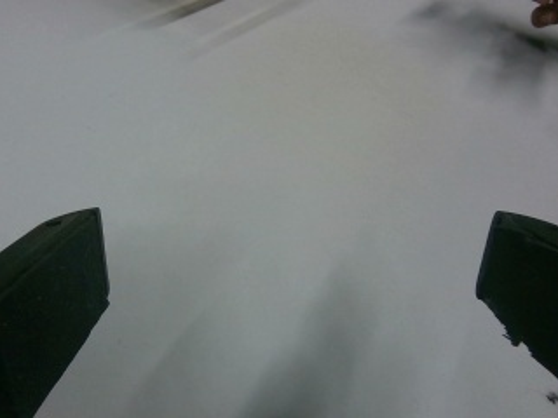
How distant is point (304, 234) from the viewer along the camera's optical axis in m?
0.17

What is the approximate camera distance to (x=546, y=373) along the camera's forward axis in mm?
163

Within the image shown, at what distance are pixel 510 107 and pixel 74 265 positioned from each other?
0.32 meters

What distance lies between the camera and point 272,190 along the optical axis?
185 millimetres

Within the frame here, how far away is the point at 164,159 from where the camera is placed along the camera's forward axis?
0.18 meters

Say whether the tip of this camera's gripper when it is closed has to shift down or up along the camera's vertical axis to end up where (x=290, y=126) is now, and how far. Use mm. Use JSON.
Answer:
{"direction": "up", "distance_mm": 55}

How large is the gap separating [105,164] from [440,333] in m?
0.16

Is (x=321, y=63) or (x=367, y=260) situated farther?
(x=321, y=63)

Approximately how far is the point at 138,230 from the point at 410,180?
147 millimetres

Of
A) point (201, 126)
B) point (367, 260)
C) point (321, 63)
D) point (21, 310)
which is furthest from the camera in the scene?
point (321, 63)

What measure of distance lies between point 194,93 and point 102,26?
81 millimetres

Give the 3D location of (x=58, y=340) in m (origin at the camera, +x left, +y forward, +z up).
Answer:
(0.041, 0.067, -0.024)

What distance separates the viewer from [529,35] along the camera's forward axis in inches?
15.66

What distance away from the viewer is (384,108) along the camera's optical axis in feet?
0.83

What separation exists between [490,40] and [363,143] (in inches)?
9.42

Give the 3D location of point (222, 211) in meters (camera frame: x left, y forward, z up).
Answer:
(0.026, 0.169, -0.001)

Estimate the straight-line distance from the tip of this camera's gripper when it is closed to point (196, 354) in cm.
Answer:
5.6

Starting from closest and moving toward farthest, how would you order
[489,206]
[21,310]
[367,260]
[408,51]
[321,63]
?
[21,310], [367,260], [489,206], [321,63], [408,51]

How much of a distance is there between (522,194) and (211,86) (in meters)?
0.20

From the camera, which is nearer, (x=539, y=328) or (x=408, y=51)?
(x=539, y=328)

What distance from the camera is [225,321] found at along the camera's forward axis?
5.51 inches

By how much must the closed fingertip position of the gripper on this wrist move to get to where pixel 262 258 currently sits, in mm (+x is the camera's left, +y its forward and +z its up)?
(10, 46, -13)

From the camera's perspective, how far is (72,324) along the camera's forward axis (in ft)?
0.23

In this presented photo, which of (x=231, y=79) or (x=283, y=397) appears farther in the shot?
(x=231, y=79)

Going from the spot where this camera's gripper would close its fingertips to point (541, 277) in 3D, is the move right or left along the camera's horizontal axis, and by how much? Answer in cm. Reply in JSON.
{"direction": "right", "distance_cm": 4.7}

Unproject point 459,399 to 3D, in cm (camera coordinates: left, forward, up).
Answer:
(-6.8, 14.6, -7.2)

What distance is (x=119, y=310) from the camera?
13.2cm
